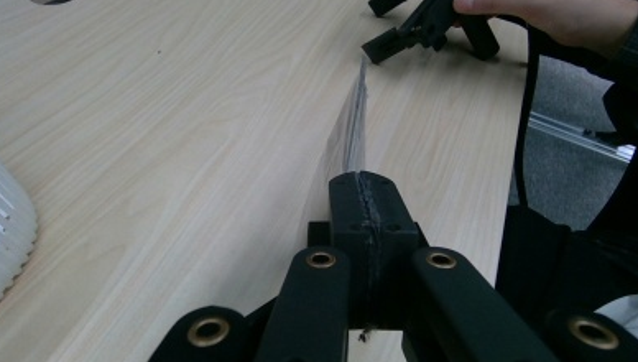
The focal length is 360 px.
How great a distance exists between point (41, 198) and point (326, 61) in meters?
0.27

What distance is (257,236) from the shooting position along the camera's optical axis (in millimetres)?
250

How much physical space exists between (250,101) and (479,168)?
21.2cm

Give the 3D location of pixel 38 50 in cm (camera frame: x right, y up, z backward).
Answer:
(-27.0, 12.6, -34.6)

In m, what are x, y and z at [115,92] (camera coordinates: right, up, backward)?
(-0.181, 0.079, -0.321)

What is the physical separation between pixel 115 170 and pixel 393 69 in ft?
0.91

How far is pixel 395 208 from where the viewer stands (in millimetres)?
94

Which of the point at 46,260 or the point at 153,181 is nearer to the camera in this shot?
the point at 46,260

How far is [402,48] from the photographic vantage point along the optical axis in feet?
1.15

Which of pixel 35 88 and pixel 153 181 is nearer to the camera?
pixel 153 181

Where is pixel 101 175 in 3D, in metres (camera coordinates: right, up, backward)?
(-0.163, 0.004, -0.269)

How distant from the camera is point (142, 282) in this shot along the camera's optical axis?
0.741 ft

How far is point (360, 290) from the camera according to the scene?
83 millimetres

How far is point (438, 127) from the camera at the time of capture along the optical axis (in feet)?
1.08

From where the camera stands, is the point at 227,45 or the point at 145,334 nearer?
the point at 145,334

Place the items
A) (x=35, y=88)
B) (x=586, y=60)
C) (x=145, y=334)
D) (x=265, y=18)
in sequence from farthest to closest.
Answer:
(x=265, y=18) → (x=586, y=60) → (x=35, y=88) → (x=145, y=334)

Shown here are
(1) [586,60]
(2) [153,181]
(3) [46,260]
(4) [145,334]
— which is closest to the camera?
(4) [145,334]

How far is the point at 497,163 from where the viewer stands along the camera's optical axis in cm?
30.9

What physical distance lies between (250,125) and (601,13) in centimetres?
31.0

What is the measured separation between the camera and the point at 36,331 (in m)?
0.20

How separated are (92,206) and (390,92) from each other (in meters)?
0.27

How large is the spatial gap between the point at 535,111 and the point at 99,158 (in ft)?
4.84

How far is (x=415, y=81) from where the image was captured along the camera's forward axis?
365 millimetres
